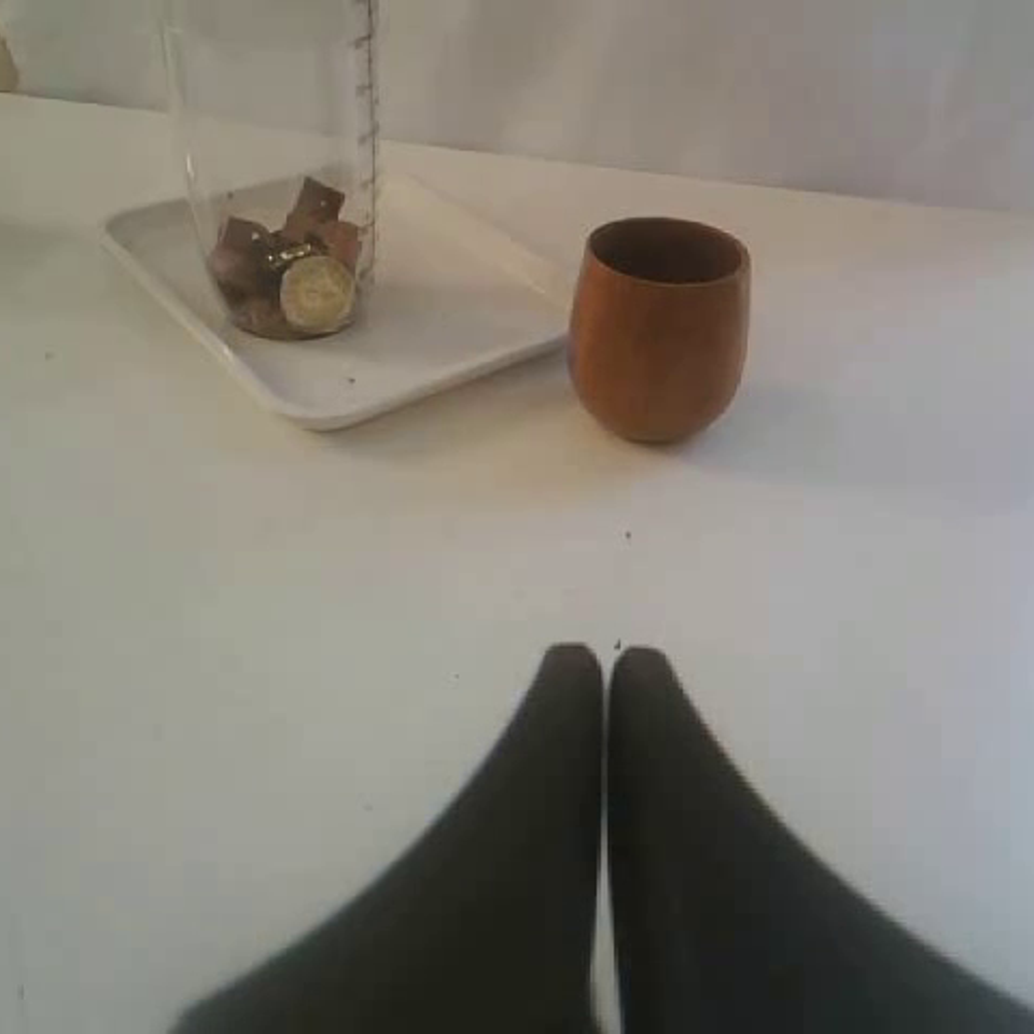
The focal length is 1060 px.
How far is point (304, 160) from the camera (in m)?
0.44
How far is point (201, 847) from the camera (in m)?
0.28
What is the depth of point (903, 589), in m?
0.38
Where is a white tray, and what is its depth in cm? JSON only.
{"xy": [464, 302], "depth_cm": 53.9}
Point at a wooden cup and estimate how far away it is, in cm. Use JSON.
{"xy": [662, 306], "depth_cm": 39.6}
